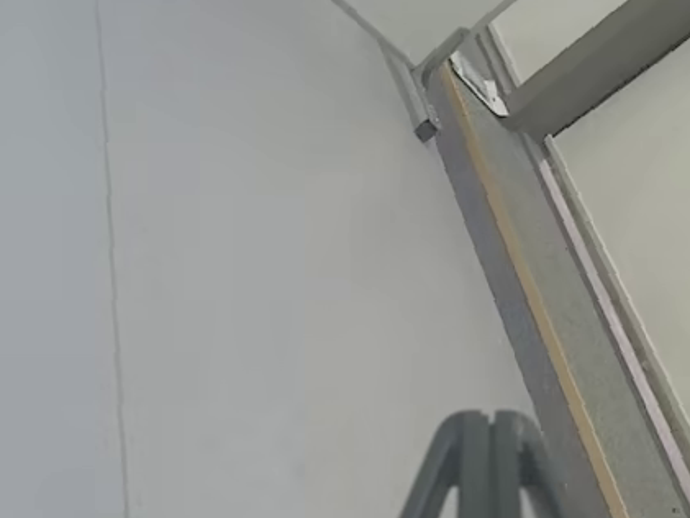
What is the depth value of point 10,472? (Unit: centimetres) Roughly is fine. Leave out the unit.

78

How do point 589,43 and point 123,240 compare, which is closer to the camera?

point 123,240

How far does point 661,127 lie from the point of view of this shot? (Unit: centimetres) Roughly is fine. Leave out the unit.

195

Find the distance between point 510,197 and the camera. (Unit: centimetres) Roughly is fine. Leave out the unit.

191

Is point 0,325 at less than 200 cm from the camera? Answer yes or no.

yes

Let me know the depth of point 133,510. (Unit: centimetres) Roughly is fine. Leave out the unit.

84

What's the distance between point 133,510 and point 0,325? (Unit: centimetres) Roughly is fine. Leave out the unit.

22

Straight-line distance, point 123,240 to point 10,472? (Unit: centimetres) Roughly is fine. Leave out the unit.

36

